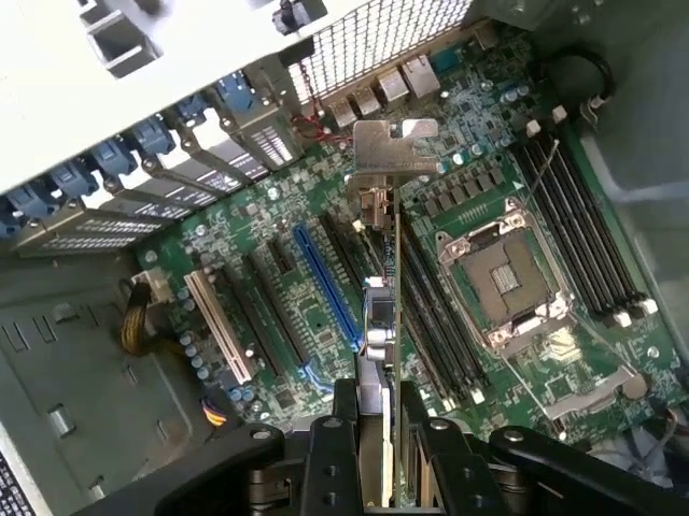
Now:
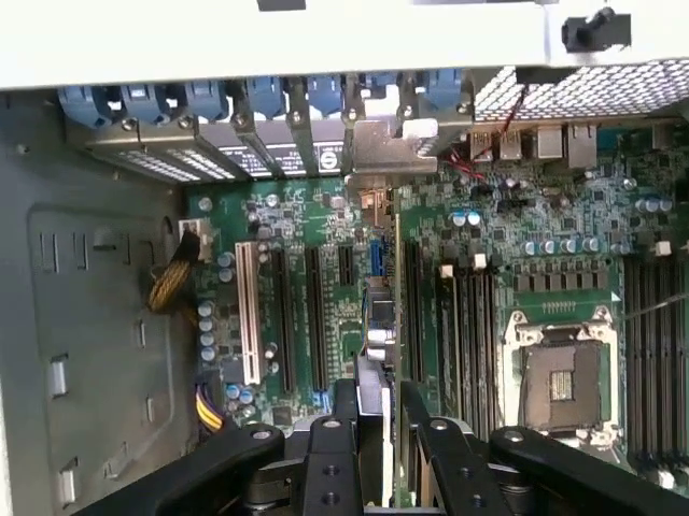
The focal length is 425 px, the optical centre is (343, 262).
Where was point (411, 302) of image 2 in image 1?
[345, 263]
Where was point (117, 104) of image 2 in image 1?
[19, 212]
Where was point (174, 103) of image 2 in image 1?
[59, 193]
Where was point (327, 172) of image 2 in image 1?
[233, 188]
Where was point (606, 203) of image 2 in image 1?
[475, 110]
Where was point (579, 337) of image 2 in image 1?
[501, 231]
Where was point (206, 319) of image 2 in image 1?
[189, 346]
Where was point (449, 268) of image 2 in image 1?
[358, 221]
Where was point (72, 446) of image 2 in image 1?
[94, 468]
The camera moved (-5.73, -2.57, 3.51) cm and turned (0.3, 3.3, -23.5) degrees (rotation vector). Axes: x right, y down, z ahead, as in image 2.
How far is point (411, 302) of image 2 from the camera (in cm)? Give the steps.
In image 1: (345, 263)
Lens distortion: small
Corrected for the turn = (345, 263) rotated by (-0.3, -3.3, 23.5) degrees = (320, 261)
Disparity in x = 320 − 411 = -91 px
Pixels from centre = 320 − 343 = -23 px
Depth = (focal length × move right − pixels from centre × move ahead) ÷ disparity = (425 × (-5.73) − (-23) × 3.51) ÷ (-91) = (-2435.25 − (-80.73)) ÷ (-91) = -2354.52 ÷ (-91) = 25.9 cm
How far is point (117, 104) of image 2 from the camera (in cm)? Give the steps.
In image 1: (19, 212)
Lens distortion: small
Corrected for the turn = (19, 212) rotated by (-0.3, -3.3, 23.5) degrees = (29, 76)
Disparity in x = 29 − 117 = -88 px
Pixels from centre = 29 − 343 = -314 px
Depth = (focal length × move right − pixels from centre × move ahead) ÷ disparity = (425 × (-5.73) − (-314) × 3.51) ÷ (-88) = (-2435.25 − (-1102.14)) ÷ (-88) = -1333.11 ÷ (-88) = 15.1 cm
